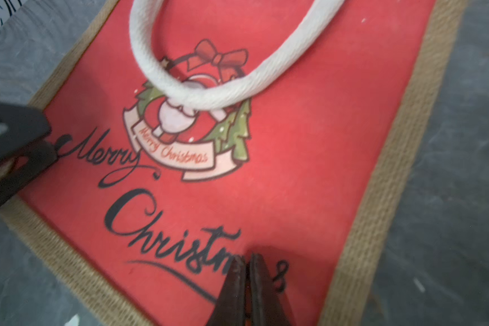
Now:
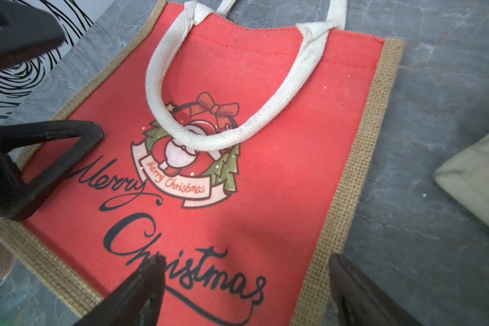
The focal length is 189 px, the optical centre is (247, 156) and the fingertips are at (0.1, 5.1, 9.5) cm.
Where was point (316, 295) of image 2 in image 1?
[353, 284]
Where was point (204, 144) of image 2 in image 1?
[203, 100]
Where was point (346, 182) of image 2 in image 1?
[394, 145]
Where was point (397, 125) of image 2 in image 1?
[454, 74]
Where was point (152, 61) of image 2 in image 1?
[136, 2]
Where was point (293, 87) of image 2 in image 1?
[322, 17]
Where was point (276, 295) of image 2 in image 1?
[301, 282]
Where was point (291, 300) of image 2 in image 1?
[321, 288]
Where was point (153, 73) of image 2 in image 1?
[137, 16]
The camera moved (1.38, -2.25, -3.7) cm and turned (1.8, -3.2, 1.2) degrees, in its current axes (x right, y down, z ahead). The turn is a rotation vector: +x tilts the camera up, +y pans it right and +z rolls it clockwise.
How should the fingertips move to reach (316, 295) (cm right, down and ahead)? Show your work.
Same point in image 1: (353, 284)
Lens distortion: small
Corrected for the turn = (353, 284) rotated by (-1.8, 3.2, -1.2) degrees = (373, 295)
Shift in x = 373 - 316 = 57 px
Pixels from centre = 373 - 247 = 126 px
Depth = (focal length * move right - pixels from centre * move ahead) / shift = (189 * 1.38 - 126 * (-3.7)) / 57 = (260.82 - (-466.2)) / 57 = 727.02 / 57 = 12.8 cm
Right of the camera: about 4.6 cm
Down from the camera: about 8.8 cm
Offset = (right, down, depth) - fingertips = (4.6, 8.8, 12.8) - (0.1, 5.1, 9.5) = (4.5, 3.7, 3.3) cm
Between the fingers? no
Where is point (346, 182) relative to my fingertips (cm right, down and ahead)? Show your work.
Same point in image 1: (394, 145)
Lens distortion: small
Corrected for the turn = (394, 145) rotated by (-1.8, 3.2, -1.2) degrees = (411, 147)
Shift in x = 411 - 346 = 65 px
Pixels from centre = 411 - 247 = 164 px
Depth = (focal length * move right - pixels from centre * move ahead) / shift = (189 * 1.38 - 164 * (-3.7)) / 65 = (260.82 - (-606.8)) / 65 = 867.62 / 65 = 13.3 cm
Right of the camera = (x - centre x) * depth / focal length = (346 - 247) * 13.3 / 189 = 7.0 cm
Down from the camera = (y - centre y) * depth / focal length = (182 - 156) * 13.3 / 189 = 1.8 cm
Offset = (right, down, depth) - fingertips = (7.0, 1.8, 13.3) - (0.1, 5.1, 9.5) = (6.9, -3.3, 3.8) cm
Between the fingers? no
